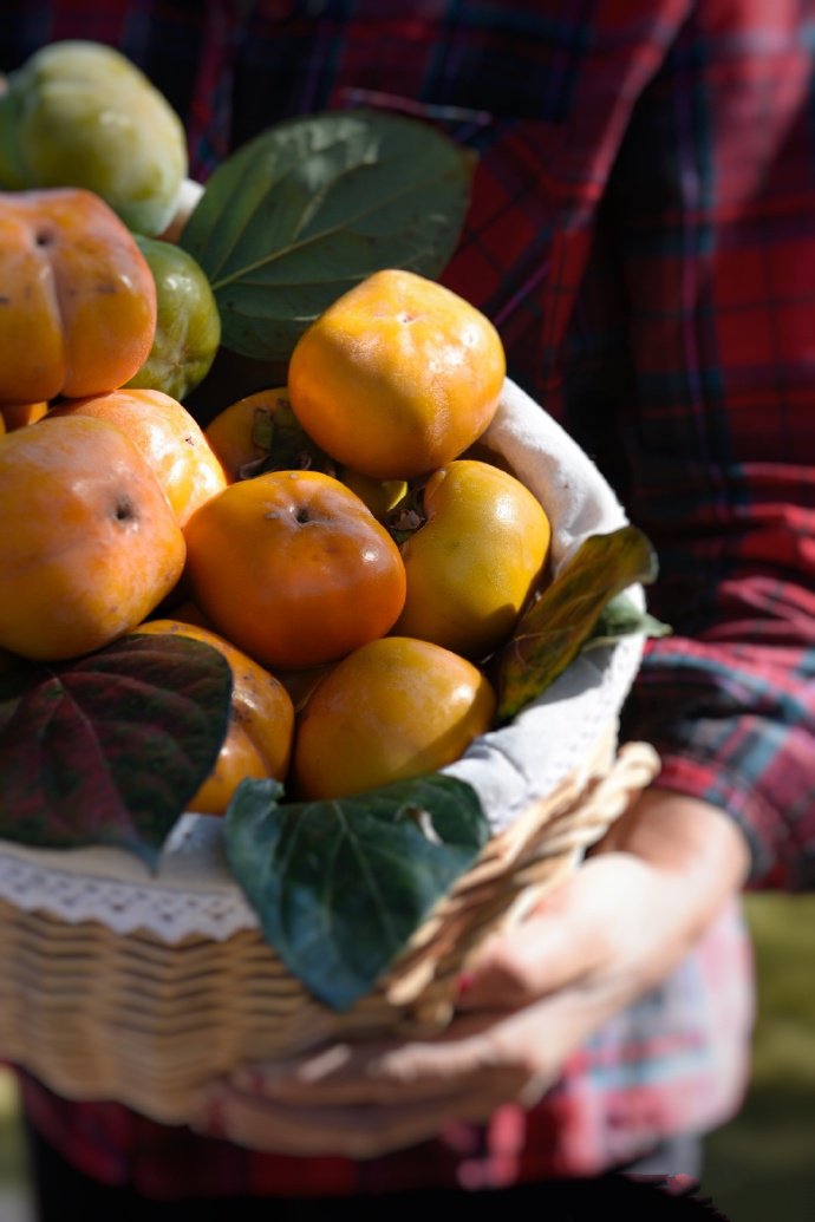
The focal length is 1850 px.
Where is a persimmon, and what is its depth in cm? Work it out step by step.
Position in the image: (292, 568)
Edges: (184, 527), (399, 609)
Apparent size = sqrt((399 - 184)^2 + (609 - 527)^2) = 230 px
Actual size: about 7.2 cm
Depth = focal length * actual size / apparent size = 1850 * 7.2 / 230 = 57.9 cm
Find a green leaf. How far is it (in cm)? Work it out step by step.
Position in the image: (324, 217)
Edges: (212, 281), (454, 144)
Apparent size = sqrt((454 - 212)^2 + (281 - 144)^2) = 278 px
Actual size: about 10.4 cm
Depth = focal length * actual size / apparent size = 1850 * 10.4 / 278 = 69.2 cm
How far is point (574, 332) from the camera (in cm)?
83.7
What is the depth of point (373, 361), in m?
0.60
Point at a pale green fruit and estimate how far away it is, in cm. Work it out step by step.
Position in the image: (178, 321)
Edges: (176, 246), (181, 398)
Apparent size = sqrt((181 - 176)^2 + (398 - 246)^2) = 152 px
Actual size: about 5.3 cm
Depth = focal length * actual size / apparent size = 1850 * 5.3 / 152 = 64.5 cm
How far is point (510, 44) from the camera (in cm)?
84.5
